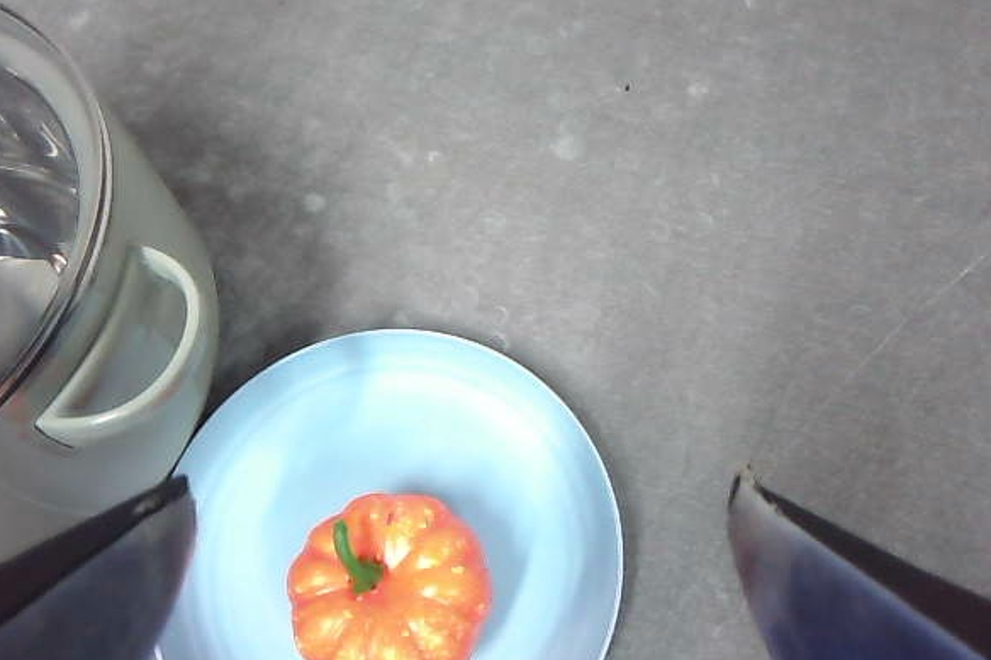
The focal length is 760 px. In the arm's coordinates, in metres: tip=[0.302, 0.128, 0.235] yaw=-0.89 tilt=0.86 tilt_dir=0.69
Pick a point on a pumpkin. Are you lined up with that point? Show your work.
Pumpkin: at (389, 598)
Spot straight below the gripper: (458, 632)
Error right in the image ≈ -0.025 m
Error up in the image ≈ 0.012 m
Image right, in the arm's axes = (cos(yaw), sin(yaw)) = (cos(-0.89), sin(-0.89)) = (0.629, -0.777)
Image up, in the arm's axes = (-sin(yaw), cos(yaw)) = (0.777, 0.629)
Move = error right × image right + error up × image up = -0.025 × (0.629, -0.777) + 0.012 × (0.777, 0.629) = (-0.006, 0.027) m
Target = tip + move = (0.302, 0.128) + (-0.006, 0.027) = (0.296, 0.155) m
Distance to move = √((-0.006)² + 0.027²) = 0.028 m
Lined up (within 0.02 m)? 0.028 ≥ 0.02, so no
